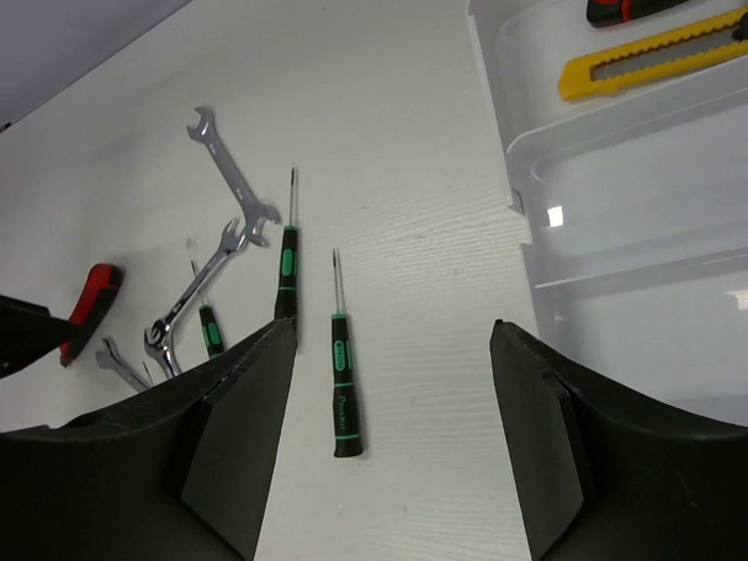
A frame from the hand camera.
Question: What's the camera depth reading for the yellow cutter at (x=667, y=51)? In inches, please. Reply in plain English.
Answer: 10.0 inches, roughly.

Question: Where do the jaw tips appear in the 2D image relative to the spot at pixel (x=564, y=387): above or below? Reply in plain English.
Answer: The jaw tips appear above the spot at pixel (x=564, y=387) in the 2D image.

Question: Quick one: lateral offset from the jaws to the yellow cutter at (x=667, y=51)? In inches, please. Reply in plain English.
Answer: It comes to 5.7 inches to the right.

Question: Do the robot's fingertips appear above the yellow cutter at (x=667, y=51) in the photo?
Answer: No.

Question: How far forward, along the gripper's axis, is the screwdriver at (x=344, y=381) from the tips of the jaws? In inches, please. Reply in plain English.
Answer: About 3.0 inches along the axis.

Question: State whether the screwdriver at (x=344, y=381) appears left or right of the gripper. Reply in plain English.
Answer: Pretty sure it's left.

